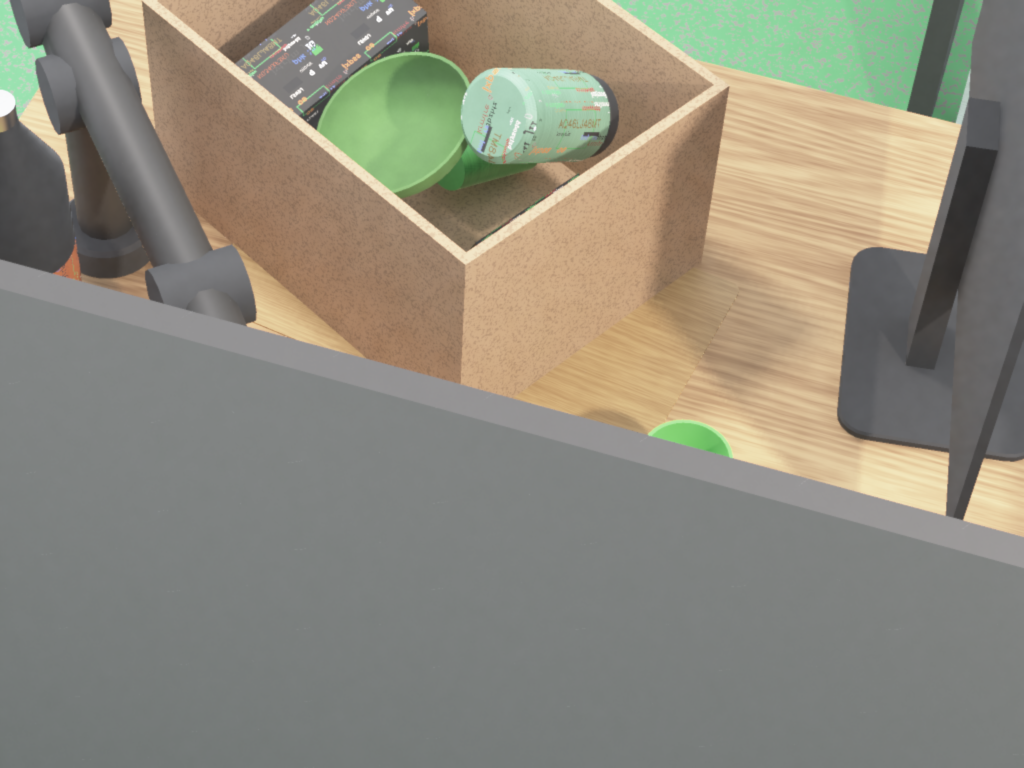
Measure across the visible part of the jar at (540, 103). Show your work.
Physical size ≈ 7.5 cm
Opposite edges: (540, 69), (540, 162)
Size in pixels = 162 − 69 = 93 px
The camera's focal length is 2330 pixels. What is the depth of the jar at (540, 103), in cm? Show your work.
Depth = focal length × physical size ÷ size in pixels = 2330 × 7.5 ÷ 93 = 187.9 cm
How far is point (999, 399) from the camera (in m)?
1.644
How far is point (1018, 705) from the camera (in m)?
1.316
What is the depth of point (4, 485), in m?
1.469
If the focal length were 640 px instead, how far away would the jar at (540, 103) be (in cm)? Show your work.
Depth = focal length × physical size ÷ size in pixels = 640 × 7.5 ÷ 93 = 51.6 cm
